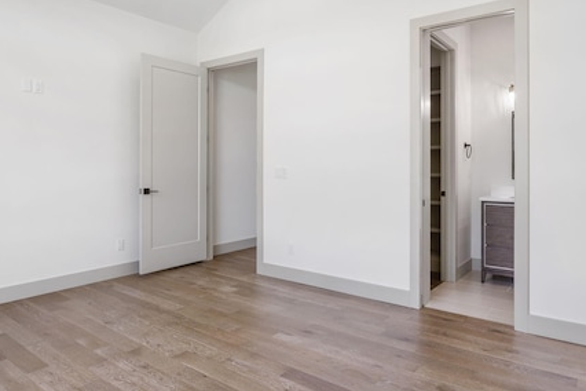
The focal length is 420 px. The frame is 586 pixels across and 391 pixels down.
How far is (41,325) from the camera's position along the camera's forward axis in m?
3.27

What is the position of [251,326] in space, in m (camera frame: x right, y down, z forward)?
(-0.31, 0.97, 3.18)

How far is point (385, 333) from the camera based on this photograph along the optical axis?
3.01 meters

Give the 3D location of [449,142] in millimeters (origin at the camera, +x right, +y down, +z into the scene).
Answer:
(1666, -571, 4353)

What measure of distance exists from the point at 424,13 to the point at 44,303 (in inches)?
162

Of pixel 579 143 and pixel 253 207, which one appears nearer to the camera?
pixel 579 143

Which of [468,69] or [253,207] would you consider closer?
[468,69]

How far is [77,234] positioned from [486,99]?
186 inches

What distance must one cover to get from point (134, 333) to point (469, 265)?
11.9 ft

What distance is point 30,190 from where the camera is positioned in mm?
3939

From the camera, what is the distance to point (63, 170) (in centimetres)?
416

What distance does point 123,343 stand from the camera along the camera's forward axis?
2932mm

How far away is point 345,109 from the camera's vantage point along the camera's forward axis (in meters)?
3.85

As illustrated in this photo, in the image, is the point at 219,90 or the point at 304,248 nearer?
the point at 304,248

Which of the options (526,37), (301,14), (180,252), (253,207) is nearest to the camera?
(526,37)

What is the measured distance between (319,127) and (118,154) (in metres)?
2.23

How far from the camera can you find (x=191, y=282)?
14.4 feet

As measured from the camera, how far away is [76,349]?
2.86 meters

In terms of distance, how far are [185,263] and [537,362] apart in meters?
3.73

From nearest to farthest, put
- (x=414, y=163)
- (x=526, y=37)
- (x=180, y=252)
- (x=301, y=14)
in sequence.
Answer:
1. (x=526, y=37)
2. (x=414, y=163)
3. (x=301, y=14)
4. (x=180, y=252)

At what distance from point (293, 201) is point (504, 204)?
84.7 inches

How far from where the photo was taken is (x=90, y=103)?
14.1 ft

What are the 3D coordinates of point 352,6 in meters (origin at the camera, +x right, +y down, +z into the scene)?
(0.56, -1.76, 3.73)
